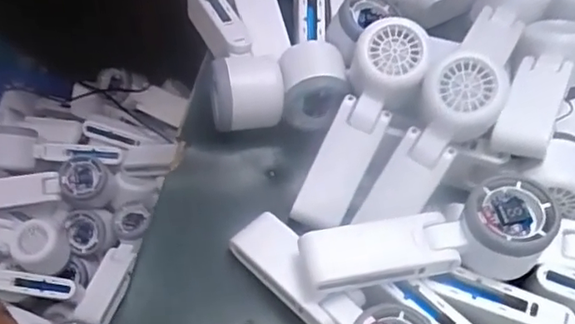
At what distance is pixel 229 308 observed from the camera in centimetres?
43.1

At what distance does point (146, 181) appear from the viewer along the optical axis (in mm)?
753

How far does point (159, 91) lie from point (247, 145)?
322mm

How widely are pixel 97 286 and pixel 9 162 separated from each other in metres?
0.198

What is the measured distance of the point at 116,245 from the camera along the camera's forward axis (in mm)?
719

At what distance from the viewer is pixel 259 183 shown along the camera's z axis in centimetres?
48.1

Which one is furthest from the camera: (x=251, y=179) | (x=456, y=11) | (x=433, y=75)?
(x=456, y=11)

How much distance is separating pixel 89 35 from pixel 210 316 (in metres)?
0.548

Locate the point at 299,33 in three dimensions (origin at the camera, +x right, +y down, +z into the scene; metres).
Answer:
(0.009, -0.108, 0.522)

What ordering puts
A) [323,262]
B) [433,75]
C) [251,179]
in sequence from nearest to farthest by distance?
[323,262]
[433,75]
[251,179]

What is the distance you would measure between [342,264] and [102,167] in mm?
415

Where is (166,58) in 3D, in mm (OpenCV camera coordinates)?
(-176, -146, 860)

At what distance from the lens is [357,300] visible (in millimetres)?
406

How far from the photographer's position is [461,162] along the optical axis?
471 millimetres

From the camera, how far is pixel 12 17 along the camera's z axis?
84.3 centimetres

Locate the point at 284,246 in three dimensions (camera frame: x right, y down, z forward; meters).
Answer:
(-0.003, 0.061, 0.425)

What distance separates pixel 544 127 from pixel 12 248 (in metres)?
0.553

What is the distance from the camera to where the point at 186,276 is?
17.59 inches

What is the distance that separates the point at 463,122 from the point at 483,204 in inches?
2.46

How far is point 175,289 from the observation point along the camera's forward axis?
43.9 cm

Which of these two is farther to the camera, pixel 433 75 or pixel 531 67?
pixel 531 67

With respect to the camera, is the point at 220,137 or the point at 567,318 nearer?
the point at 567,318

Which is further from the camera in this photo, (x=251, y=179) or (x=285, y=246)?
(x=251, y=179)
